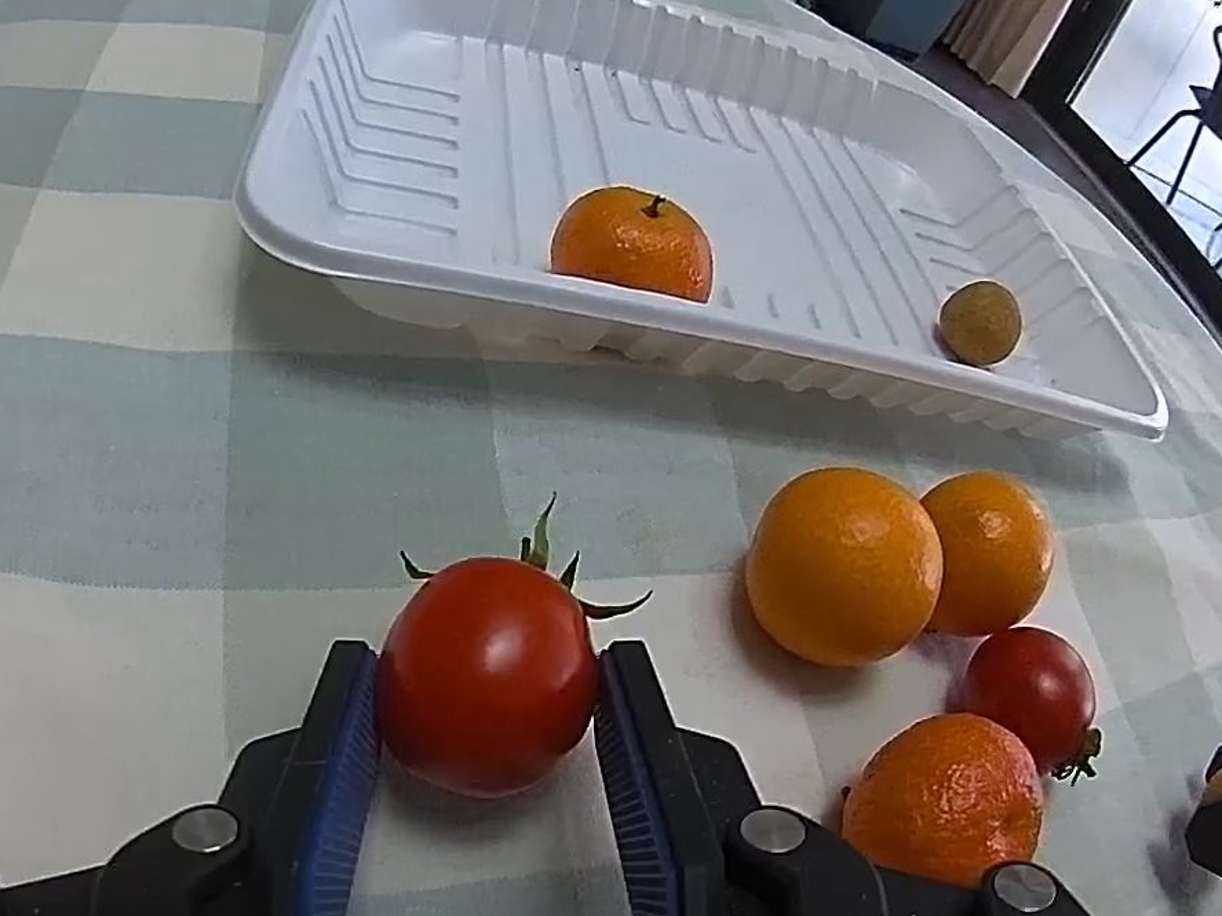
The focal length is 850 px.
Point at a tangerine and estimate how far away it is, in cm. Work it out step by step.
Location: (634, 243)
Edges: (558, 223), (711, 254)
Size in pixels = sqrt((711 - 558)**2 + (254 - 223)**2) = 156 px
Physical size ~ 3.7 cm
Distance = focal length * physical size / size in pixels = 850 * 3.7 / 156 = 20.2 cm
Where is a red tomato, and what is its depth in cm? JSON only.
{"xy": [489, 694], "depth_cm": 10.1}
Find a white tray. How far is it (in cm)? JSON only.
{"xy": [376, 123], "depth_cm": 25.3}
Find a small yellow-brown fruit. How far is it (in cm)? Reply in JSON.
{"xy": [978, 323], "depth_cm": 23.9}
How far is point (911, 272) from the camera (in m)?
0.28
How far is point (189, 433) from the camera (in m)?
0.16
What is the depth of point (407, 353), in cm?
19.2
